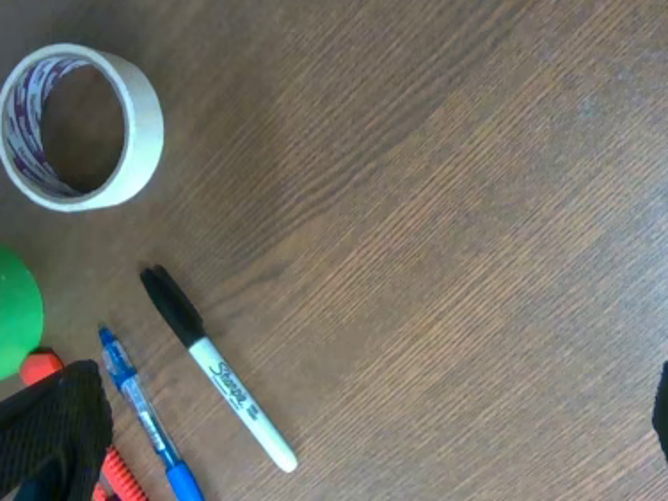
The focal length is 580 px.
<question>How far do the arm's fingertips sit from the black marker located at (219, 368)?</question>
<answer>25.0 centimeters</answer>
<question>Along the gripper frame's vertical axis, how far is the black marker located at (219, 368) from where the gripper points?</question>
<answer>15.5 centimeters down</answer>
